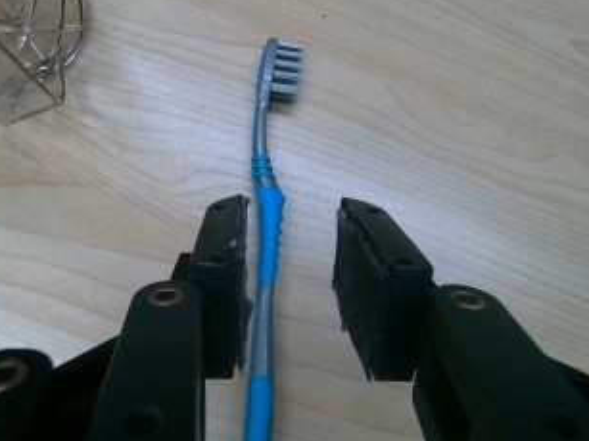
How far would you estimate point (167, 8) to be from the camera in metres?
0.186

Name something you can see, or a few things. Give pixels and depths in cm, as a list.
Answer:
- toothbrush (265, 248): 15.3 cm

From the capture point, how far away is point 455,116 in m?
0.187

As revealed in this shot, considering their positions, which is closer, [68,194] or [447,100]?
[68,194]

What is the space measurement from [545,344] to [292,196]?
0.111m

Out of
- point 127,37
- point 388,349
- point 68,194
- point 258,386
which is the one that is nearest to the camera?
point 388,349

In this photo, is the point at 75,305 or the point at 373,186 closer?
the point at 75,305

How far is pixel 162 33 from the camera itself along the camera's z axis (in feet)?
0.598

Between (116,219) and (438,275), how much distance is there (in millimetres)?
128

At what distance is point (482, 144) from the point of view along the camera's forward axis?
18.5cm

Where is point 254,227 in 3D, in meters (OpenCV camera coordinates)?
(-0.016, 0.003, 0.164)

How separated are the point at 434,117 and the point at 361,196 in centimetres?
5.0

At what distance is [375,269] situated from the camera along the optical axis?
3.15 inches

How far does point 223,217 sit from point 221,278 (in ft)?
0.069

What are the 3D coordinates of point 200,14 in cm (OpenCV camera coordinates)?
(-4.3, -9.5, 18.7)

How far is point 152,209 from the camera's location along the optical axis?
0.528ft

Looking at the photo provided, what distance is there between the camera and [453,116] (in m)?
0.187

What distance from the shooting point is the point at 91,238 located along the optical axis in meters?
0.155
